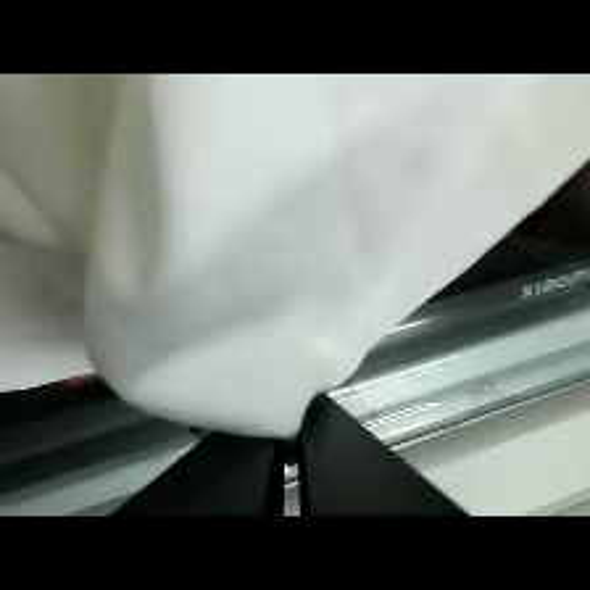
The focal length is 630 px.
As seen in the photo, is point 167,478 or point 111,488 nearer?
point 167,478

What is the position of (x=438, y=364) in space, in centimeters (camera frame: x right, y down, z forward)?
(5.3, 1.9, 20.6)

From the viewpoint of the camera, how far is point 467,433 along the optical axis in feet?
0.75

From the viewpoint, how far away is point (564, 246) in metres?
0.19

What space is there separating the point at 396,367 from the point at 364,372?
0.01 metres

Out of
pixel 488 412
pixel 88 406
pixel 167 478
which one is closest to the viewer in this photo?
pixel 167 478

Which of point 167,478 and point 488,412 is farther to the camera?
point 488,412

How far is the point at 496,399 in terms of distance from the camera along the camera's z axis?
8.88 inches

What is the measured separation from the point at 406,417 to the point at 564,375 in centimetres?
6.4

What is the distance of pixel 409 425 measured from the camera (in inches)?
8.60

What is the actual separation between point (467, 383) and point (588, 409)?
0.204ft

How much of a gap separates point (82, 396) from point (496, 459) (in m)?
0.16

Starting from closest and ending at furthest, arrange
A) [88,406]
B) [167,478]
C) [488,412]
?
[167,478] → [88,406] → [488,412]

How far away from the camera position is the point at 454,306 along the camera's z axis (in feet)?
0.64

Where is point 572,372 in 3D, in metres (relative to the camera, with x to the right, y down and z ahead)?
(0.109, 0.025, 0.232)

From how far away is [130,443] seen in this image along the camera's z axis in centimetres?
17.4

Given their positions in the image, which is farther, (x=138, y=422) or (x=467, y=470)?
(x=467, y=470)

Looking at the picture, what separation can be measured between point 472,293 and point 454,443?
0.07 meters

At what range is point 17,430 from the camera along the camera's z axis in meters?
0.16

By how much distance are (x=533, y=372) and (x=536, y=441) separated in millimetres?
34

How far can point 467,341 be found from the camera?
204mm

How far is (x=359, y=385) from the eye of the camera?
0.20 meters

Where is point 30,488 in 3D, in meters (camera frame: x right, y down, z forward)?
(-0.066, 0.050, 0.172)
